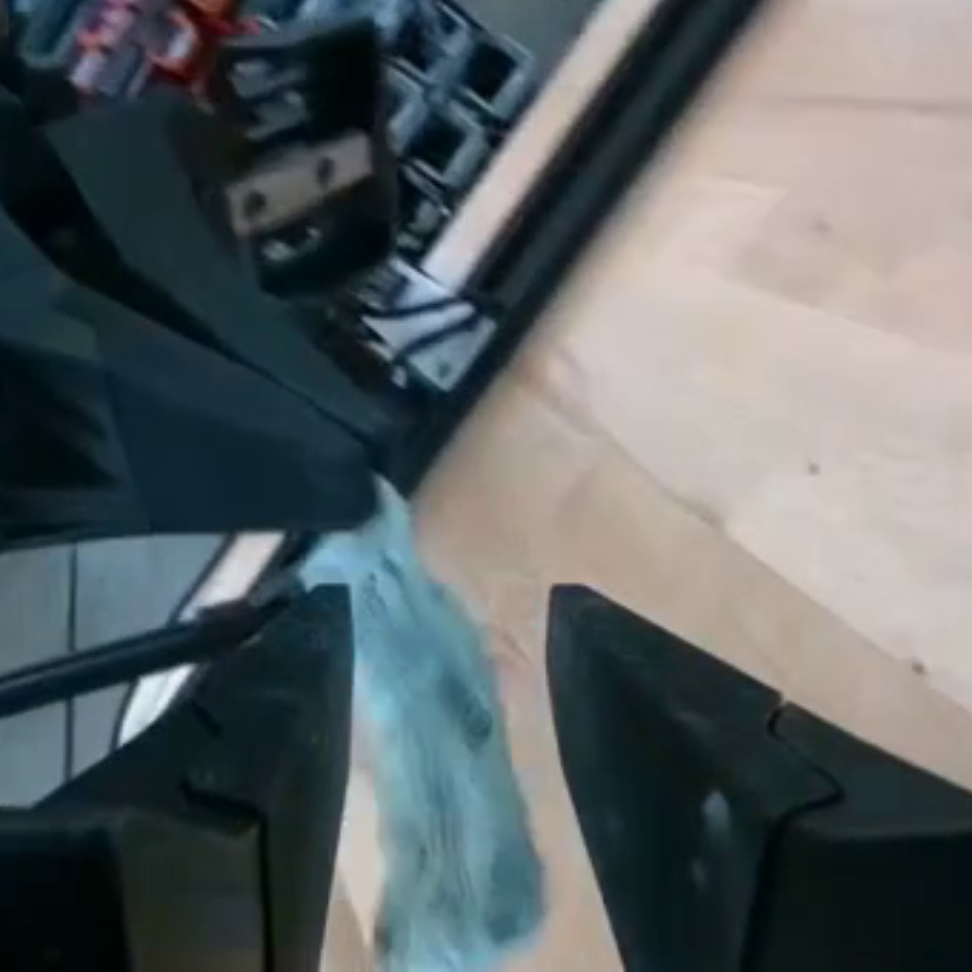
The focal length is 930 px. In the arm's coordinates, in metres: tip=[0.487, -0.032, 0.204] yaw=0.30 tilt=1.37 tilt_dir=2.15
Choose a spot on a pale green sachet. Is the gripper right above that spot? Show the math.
Pale green sachet: pixel (427, 693)
Where the gripper would land: (444, 619)
Offset right in the picture ≈ -0.002 m
Offset up in the picture ≈ -0.010 m
Picture right, in the arm's axes = (cos(yaw), sin(yaw)) = (cos(0.30), sin(0.30)) = (0.955, 0.296)
Picture up, in the arm's axes = (-sin(yaw), cos(yaw)) = (-0.296, 0.955)
Move = offset right * picture right + offset up * picture up = -0.002 * (0.955, 0.296) + (-0.010) * (-0.296, 0.955) = (0.001, -0.010) m
New position = tip + move = (0.487, -0.032) + (0.001, -0.010) = (0.488, -0.042) m
Length of the move = sqrt(0.001^2 + (-0.010)^2) = 0.010 m
Lined up (within 0.02 m)? 0.010 < 0.02, so yes
